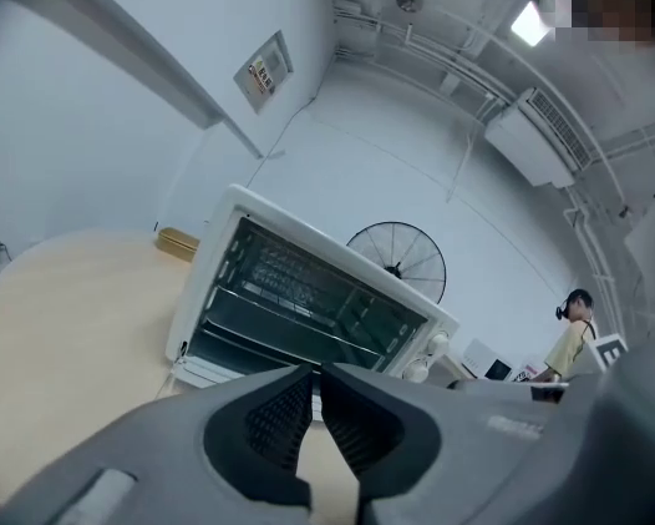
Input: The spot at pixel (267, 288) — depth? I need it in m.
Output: 0.47 m
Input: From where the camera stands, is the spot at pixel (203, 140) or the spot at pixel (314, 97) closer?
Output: The spot at pixel (203, 140)
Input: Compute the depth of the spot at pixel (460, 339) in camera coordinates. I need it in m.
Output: 1.77 m
